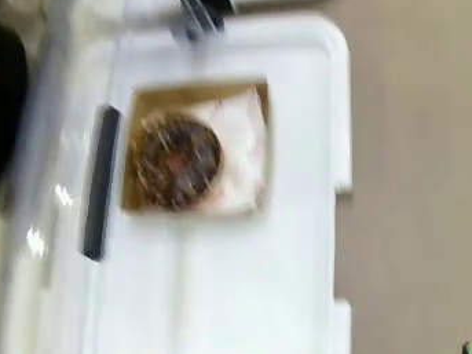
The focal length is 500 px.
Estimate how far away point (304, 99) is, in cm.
47.8
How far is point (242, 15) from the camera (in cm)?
52.0
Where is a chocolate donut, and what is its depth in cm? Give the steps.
Pixel: (176, 150)
Endpoints: (166, 208), (184, 116)
Span in the image = sqrt((184 - 166)**2 + (208 - 116)**2) = 94 px
True span ~ 9.2 cm
Depth = focal length * true span / span in the image = 500 * 9.2 / 94 = 48.9 cm
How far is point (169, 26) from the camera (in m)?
0.515
